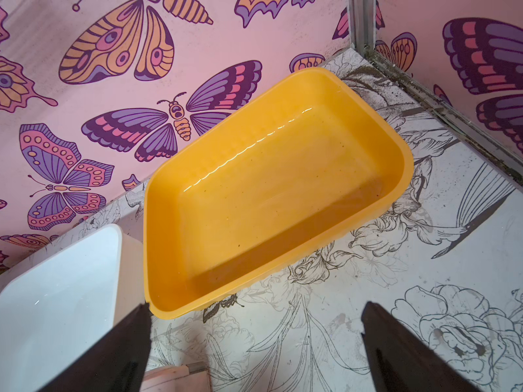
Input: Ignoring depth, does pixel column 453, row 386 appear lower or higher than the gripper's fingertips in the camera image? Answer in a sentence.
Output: Pixel column 453, row 386 is lower in the camera image.
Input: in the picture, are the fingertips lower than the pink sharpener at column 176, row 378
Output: No.
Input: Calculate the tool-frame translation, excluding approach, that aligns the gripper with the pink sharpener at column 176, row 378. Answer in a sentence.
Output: Along its own axes, the gripper should go toward the pink sharpener at column 176, row 378 by 8.6cm left and 17.9cm down.
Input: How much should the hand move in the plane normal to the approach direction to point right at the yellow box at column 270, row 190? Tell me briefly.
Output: The gripper should go 2.0cm right and 6.8cm down.
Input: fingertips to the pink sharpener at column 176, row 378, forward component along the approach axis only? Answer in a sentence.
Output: The forward offset of the pink sharpener at column 176, row 378 from the gripper's fingertips along the tool axis is 6.3cm.
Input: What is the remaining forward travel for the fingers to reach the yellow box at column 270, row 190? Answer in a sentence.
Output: The axial distance from the jaws to the yellow box at column 270, row 190 is 25.7cm.
